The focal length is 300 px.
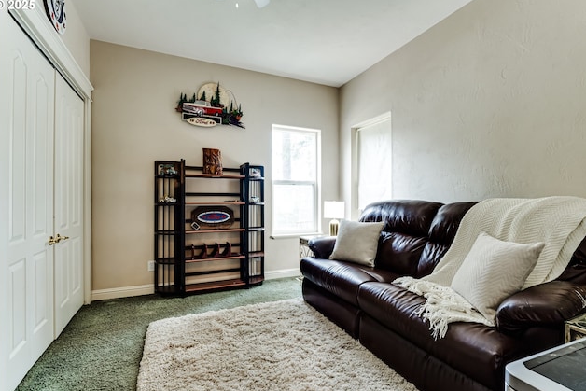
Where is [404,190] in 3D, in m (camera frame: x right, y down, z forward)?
(1.25, -0.05, 3.32)

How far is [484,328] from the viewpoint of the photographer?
1.40 meters

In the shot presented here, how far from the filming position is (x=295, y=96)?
164 inches

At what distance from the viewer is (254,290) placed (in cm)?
347

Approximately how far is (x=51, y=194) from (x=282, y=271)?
2695 millimetres

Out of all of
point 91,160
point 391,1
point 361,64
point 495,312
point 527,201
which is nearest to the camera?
point 495,312

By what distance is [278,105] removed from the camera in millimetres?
4061

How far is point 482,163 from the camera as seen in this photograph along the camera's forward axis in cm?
250

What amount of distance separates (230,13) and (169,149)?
1625mm

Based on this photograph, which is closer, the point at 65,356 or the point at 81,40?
the point at 65,356

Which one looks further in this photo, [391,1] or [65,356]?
[391,1]

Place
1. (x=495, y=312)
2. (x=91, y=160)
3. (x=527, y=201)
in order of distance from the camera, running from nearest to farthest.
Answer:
(x=495, y=312)
(x=527, y=201)
(x=91, y=160)

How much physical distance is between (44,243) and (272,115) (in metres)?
2.82

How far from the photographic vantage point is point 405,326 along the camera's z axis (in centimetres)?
167

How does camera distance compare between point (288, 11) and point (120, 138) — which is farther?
point (120, 138)

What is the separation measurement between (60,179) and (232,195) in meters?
1.79

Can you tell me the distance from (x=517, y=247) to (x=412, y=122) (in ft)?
6.23

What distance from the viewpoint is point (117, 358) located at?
201cm

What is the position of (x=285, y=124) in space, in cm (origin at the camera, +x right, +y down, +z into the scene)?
(-11, -98, 410)

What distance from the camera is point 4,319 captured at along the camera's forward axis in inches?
60.5

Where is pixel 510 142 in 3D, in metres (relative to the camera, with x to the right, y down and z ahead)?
(1.69, -0.41, 2.30)

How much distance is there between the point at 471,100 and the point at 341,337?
2.26 meters

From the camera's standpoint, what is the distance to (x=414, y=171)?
3.18 metres
